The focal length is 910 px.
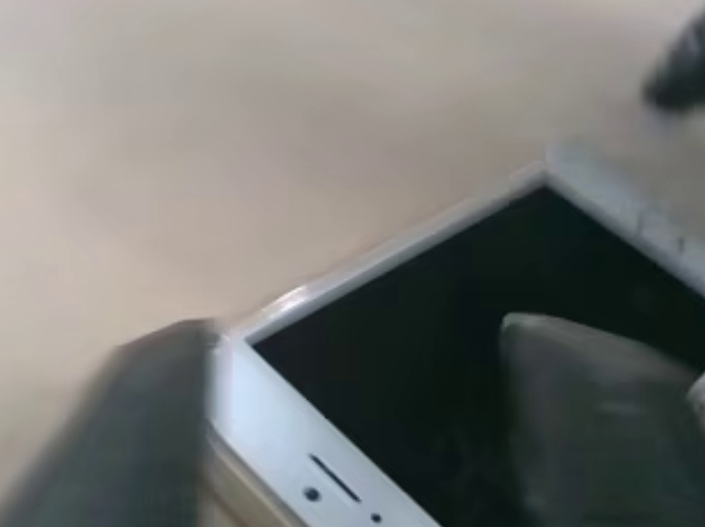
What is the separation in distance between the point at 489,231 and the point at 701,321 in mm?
42

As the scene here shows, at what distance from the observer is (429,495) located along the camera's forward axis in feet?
0.409

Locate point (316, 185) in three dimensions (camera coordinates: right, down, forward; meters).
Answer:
(-0.007, -0.015, 0.174)

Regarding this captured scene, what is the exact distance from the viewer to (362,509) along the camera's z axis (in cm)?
11.9

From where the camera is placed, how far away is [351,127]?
0.628 ft

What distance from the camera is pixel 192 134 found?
0.570 ft

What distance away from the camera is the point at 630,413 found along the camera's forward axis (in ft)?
0.270

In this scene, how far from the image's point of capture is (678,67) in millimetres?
202

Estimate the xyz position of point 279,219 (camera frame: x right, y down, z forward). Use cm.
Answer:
(-1.3, -0.8, 16.3)

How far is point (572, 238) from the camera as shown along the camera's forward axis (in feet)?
0.598

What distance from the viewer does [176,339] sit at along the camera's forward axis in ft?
0.366

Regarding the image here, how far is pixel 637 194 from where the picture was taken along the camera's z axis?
200 mm

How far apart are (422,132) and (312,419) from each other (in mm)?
88

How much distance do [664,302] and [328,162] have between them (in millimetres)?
69

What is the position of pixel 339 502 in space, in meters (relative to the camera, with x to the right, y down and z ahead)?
(-0.002, 0.032, 0.119)
